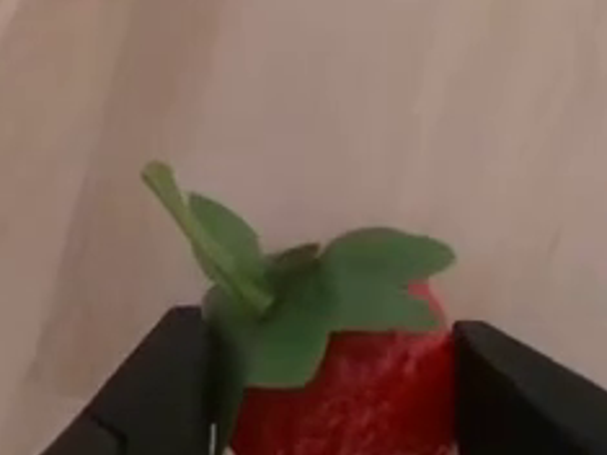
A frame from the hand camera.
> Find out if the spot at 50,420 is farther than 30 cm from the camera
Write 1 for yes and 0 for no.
0
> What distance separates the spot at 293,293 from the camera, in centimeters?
Approximately 9.9 cm.
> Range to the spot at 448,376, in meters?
Approximately 0.103 m.
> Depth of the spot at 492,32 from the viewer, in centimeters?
Approximately 13.7 cm.
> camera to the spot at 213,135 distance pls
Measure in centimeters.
Looks like 13.6 cm.
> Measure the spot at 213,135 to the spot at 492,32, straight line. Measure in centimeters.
~4.8 cm
